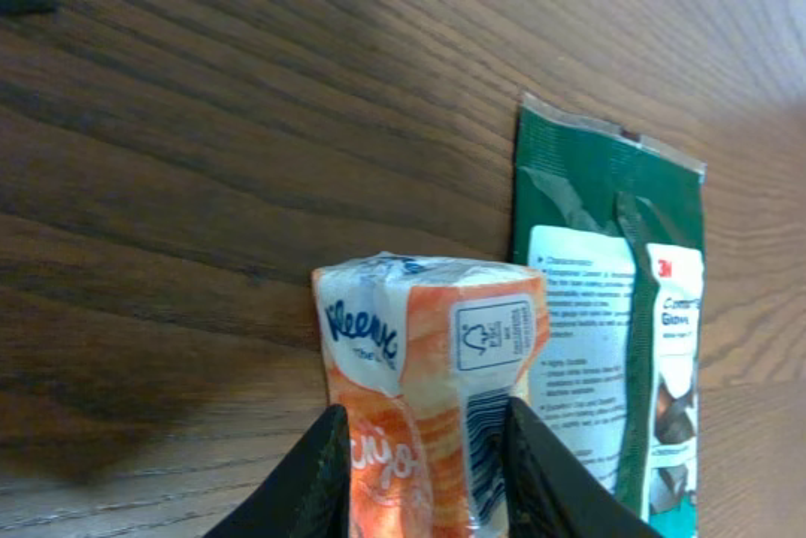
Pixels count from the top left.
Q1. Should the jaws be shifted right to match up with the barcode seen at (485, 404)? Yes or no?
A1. Yes

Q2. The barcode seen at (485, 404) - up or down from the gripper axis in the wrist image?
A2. Up

